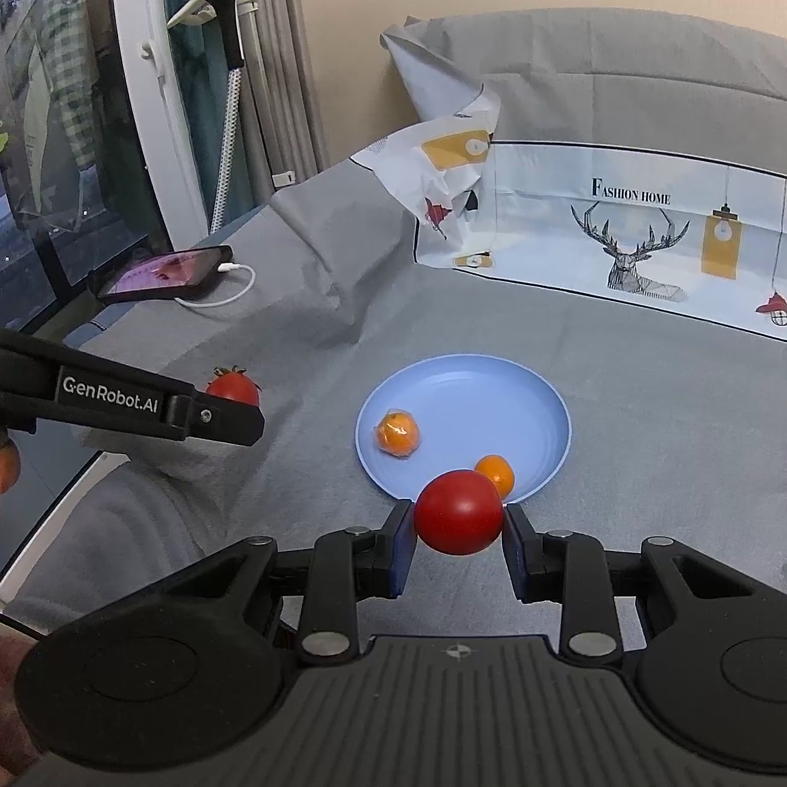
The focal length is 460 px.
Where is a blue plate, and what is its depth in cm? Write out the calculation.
Location: (472, 408)
Endpoints: (357, 424), (571, 430)
Size in the image = sqrt((571 - 357)^2 + (430 - 424)^2) = 214 px
True size: about 19.6 cm
Depth = focal length * true size / size in the image = 460 * 19.6 / 214 = 42.1 cm
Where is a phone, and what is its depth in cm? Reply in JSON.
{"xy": [180, 274], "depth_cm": 36.3}
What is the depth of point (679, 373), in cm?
47.3
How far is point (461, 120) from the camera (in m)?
0.59
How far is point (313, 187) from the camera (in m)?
0.48
